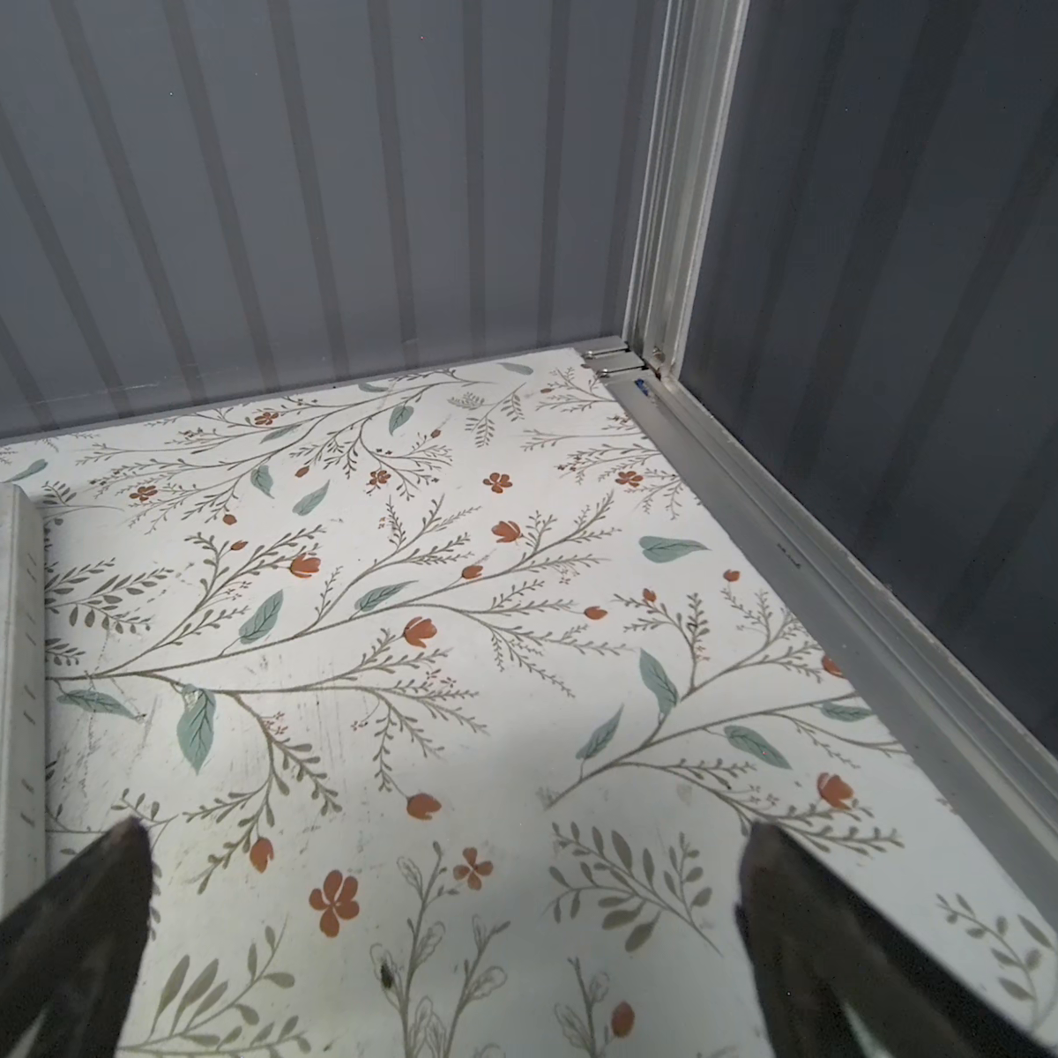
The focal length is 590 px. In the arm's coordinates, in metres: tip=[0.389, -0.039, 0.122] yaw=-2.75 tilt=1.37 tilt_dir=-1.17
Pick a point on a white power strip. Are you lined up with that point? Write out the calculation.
White power strip: at (16, 642)
Spot straight below the gripper: (460, 1051)
Offset right in the image ≈ -0.180 m
Offset up in the image ≈ 0.123 m
Image right, in the arm's axes = (cos(yaw), sin(yaw)) = (cos(-2.75), sin(-2.75)) = (-0.924, -0.382)
Image up, in the arm's axes = (-sin(yaw), cos(yaw)) = (0.382, -0.924)
Move = offset right * image right + offset up * image up = -0.180 * (-0.924, -0.382) + 0.123 * (0.382, -0.924) = (0.213, -0.045) m
Target = tip + move = (0.389, -0.039) + (0.213, -0.045) = (0.602, -0.084) m
Distance to move = sqrt(0.213^2 + (-0.045)^2) = 0.218 m
Lined up (within 0.02 m)? 0.218 >= 0.02, so no
